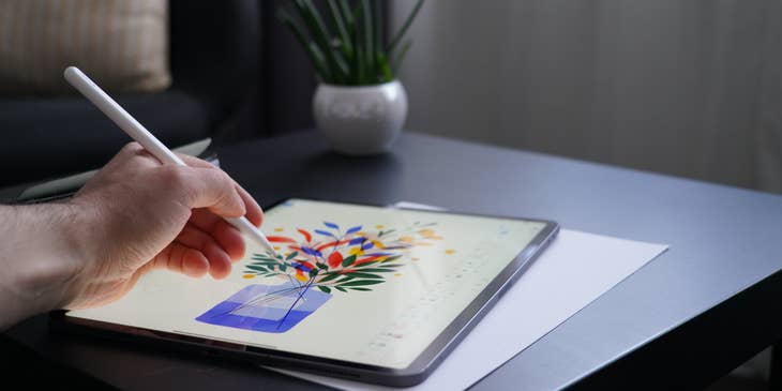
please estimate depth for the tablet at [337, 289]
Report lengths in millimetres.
Somewhere near 834 mm.

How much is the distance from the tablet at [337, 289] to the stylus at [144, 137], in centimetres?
Estimated: 15.3 cm.

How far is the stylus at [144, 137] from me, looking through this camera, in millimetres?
827 mm or so.

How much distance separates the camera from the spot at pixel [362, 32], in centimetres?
Estimated at 124.0 cm.

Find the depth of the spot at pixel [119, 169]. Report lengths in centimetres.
The camera is 80.6 cm from the spot at pixel [119, 169].

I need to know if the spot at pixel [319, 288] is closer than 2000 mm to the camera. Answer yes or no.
yes

